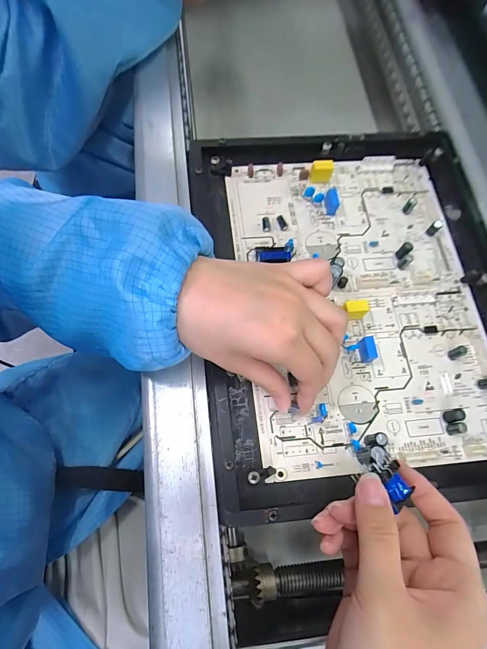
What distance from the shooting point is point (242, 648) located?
0.23m

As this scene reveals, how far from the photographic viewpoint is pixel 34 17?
0.30 m

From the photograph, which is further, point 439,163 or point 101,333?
point 439,163

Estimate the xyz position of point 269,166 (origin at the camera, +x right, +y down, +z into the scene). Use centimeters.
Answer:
(2.1, -14.0, 33.3)

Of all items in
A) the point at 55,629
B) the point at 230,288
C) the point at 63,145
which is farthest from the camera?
the point at 63,145

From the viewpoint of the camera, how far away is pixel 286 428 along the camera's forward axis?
0.24m

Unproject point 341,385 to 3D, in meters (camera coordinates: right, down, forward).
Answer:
(0.074, 0.050, 0.258)

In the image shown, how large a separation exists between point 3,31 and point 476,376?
0.47 meters

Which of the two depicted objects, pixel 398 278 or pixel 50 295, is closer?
pixel 50 295

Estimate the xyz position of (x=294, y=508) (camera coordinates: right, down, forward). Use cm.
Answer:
(3.3, 12.6, 21.3)

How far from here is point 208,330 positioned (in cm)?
19.3

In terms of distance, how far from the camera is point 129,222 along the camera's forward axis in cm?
18.6

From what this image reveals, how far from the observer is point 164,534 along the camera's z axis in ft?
0.63

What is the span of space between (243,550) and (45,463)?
0.616 feet

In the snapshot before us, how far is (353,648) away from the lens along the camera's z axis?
4.88 inches

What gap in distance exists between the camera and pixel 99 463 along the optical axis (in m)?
0.33

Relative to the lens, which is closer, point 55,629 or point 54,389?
point 55,629

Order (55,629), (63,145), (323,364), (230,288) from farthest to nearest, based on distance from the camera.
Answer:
(63,145)
(55,629)
(323,364)
(230,288)

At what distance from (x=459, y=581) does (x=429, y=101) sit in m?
0.43

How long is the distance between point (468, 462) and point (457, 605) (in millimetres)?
130

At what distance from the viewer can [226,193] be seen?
32.0 cm

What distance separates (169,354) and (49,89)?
0.31 metres

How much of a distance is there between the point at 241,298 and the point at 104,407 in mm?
273
